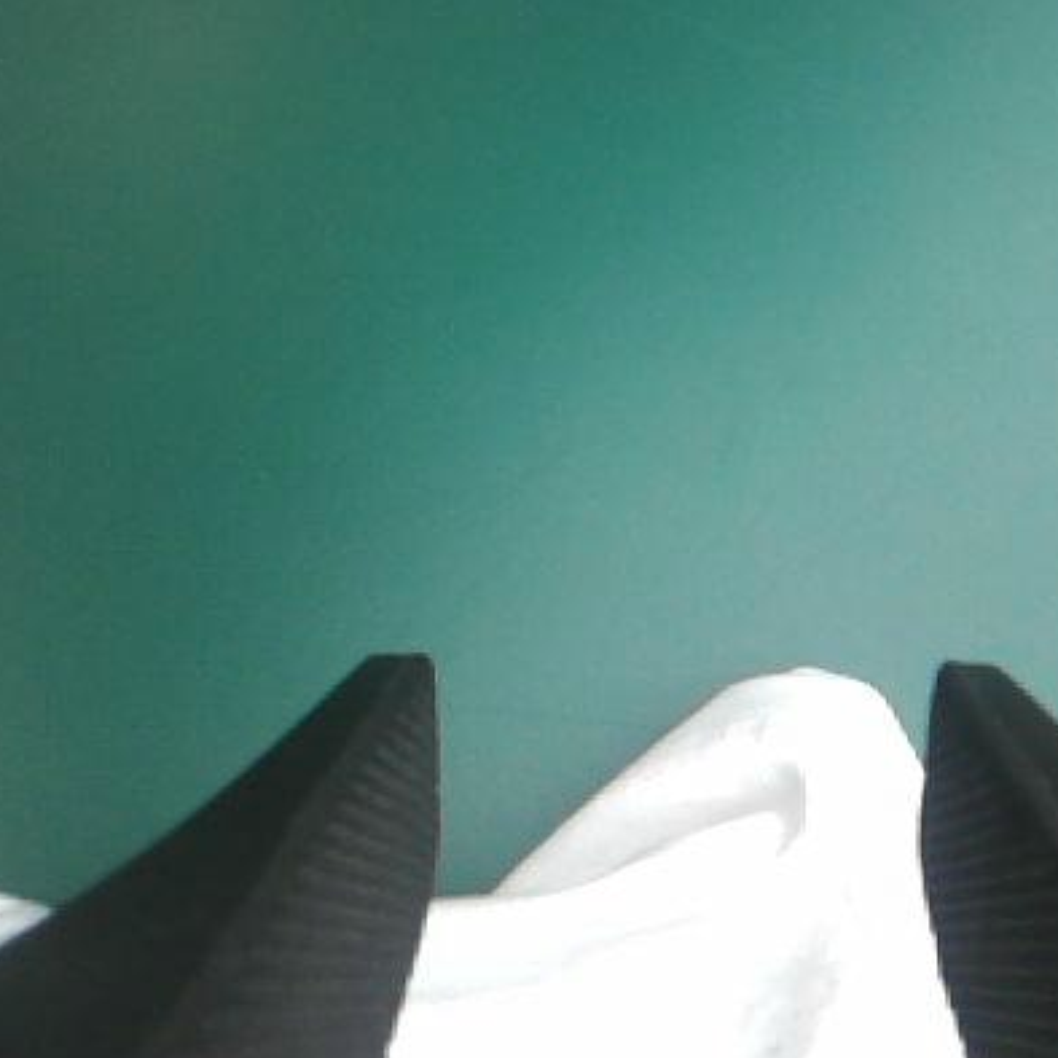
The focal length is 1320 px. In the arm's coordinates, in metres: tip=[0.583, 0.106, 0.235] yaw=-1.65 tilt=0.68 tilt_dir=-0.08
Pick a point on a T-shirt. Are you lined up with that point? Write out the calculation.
T-shirt: at (723, 900)
Going straight down, the gripper lands at: (660, 799)
Gap right in the picture ≈ 0.014 m
Gap up in the picture ≈ -0.019 m
Picture right, in the arm's axes = (cos(yaw), sin(yaw)) = (cos(-1.65), sin(-1.65)) = (-0.079, -0.997)
Picture up, in the arm's axes = (-sin(yaw), cos(yaw)) = (0.997, -0.079)
Move = gap right * picture right + gap up * picture up = 0.014 * (-0.079, -0.997) + (-0.019) * (0.997, -0.079) = (-0.020, -0.012) m
Goal = tip + move = (0.583, 0.106) + (-0.020, -0.012) = (0.563, 0.094) m
Distance to move = sqrt((-0.020)^2 + (-0.012)^2) = 0.023 m
Lined up (within 0.02 m)? 0.023 >= 0.02, so no
